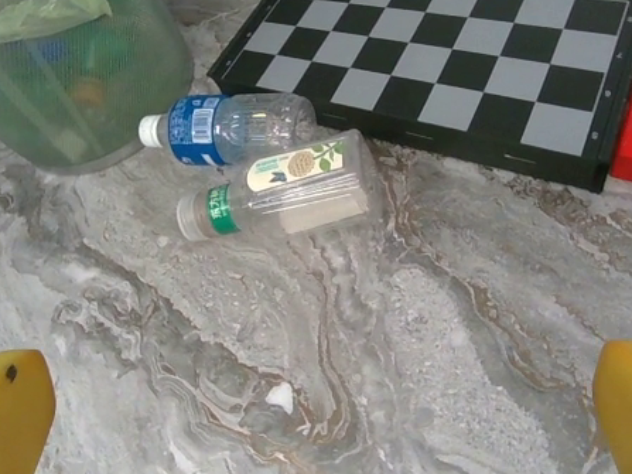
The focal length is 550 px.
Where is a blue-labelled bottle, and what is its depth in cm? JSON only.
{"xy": [233, 126], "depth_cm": 46.1}
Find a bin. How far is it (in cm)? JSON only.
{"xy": [47, 92], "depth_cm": 46.7}
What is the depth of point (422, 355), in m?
0.369
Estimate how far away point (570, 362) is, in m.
0.342
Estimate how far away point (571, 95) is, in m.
0.406
